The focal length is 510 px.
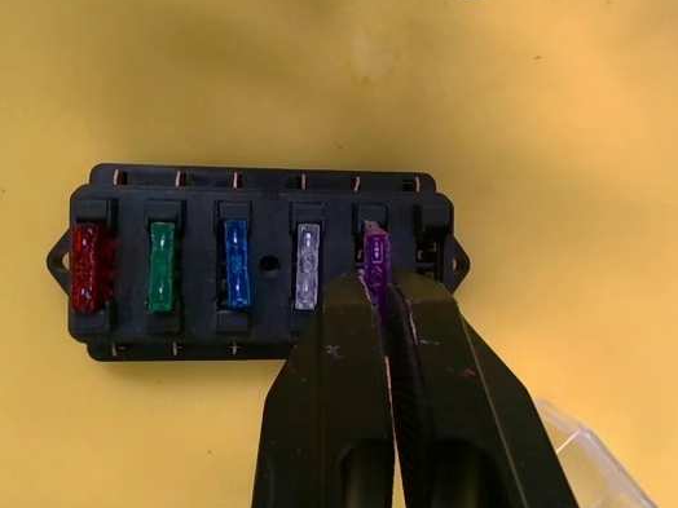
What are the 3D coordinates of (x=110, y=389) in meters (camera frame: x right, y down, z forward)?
(-0.063, 0.037, 0.136)

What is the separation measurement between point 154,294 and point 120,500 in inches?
2.57

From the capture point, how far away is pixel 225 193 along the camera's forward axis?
0.119 metres

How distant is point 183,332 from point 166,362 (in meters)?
0.025

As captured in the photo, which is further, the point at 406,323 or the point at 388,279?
the point at 388,279

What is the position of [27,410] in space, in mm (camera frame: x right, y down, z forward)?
(-83, 42, 132)

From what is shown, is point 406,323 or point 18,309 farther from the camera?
point 18,309

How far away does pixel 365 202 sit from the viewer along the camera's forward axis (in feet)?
0.403

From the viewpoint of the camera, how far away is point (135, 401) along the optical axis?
5.39 inches

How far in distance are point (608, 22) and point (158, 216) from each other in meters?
0.151

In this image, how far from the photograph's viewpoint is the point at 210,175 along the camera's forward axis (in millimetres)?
126

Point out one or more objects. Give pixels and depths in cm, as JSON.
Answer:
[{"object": "small purple plastic fuse", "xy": [373, 255], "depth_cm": 10.5}]

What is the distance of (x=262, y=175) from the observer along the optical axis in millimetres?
127

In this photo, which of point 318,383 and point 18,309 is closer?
point 318,383

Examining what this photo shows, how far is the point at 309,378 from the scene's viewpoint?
6.6cm

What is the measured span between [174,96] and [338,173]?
0.172 feet

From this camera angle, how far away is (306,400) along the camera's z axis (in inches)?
2.49

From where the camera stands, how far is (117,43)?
13.4 centimetres
